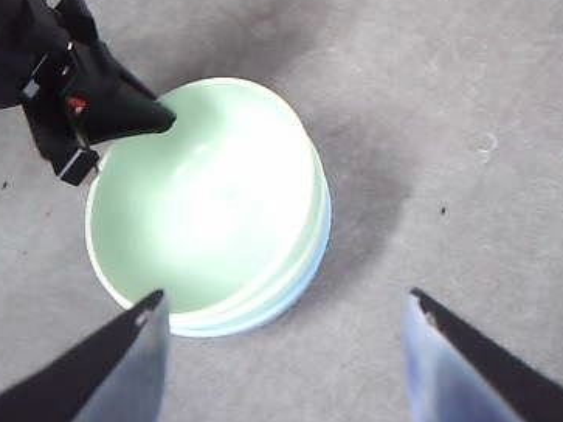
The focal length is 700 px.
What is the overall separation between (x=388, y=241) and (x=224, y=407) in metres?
0.14

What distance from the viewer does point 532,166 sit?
0.43 m

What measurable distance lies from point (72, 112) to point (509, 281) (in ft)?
0.85

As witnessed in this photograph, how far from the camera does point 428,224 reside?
0.43 metres

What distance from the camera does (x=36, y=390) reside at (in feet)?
0.30

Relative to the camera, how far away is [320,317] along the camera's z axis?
41.9cm

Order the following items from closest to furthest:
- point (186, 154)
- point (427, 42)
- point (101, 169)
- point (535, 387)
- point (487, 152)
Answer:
point (535, 387) < point (101, 169) < point (186, 154) < point (487, 152) < point (427, 42)

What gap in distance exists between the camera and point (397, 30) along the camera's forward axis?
488mm

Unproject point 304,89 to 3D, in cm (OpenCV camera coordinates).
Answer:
(1.6, -8.5, 48.3)

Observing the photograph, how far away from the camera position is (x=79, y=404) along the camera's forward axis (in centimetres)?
8.8

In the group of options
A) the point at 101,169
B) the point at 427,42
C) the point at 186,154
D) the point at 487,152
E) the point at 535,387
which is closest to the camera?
the point at 535,387

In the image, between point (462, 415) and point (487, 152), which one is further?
point (487, 152)

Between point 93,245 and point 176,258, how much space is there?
0.166ft

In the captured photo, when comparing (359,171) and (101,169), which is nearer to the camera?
(101,169)

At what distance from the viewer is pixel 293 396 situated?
1.326 ft

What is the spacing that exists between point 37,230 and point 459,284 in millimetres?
277

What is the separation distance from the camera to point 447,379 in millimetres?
107

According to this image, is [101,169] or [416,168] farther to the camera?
[416,168]

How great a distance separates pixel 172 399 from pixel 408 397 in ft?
0.44

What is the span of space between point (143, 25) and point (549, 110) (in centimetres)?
30.0

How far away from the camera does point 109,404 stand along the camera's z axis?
0.319 feet

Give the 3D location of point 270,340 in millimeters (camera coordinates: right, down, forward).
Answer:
(-6, 77, 419)

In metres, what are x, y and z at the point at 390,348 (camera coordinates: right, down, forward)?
(0.062, 0.079, 0.406)
